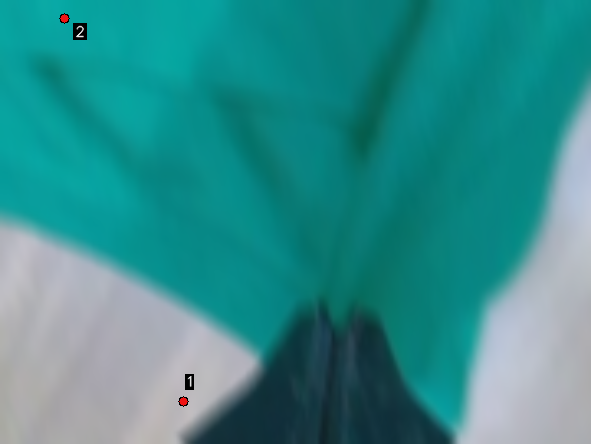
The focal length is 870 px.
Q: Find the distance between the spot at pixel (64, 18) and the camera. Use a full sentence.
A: Measured from the camera, the spot at pixel (64, 18) is 23.2 centimetres away.
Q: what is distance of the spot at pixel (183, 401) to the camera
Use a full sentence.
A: By my estimate, the spot at pixel (183, 401) is 27.6 centimetres from the camera.
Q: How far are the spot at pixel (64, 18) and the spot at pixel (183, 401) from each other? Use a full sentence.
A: The distance of the spot at pixel (64, 18) from the spot at pixel (183, 401) is about 12.0 centimetres.
